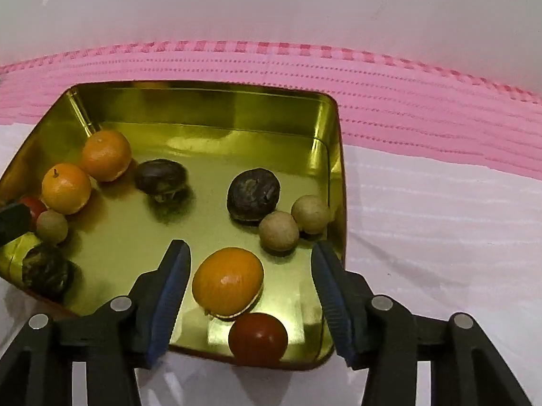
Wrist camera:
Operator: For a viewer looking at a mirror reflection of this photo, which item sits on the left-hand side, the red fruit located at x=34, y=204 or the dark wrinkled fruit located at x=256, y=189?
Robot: The dark wrinkled fruit.
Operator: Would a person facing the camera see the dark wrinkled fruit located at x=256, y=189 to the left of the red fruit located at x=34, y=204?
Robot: Yes.
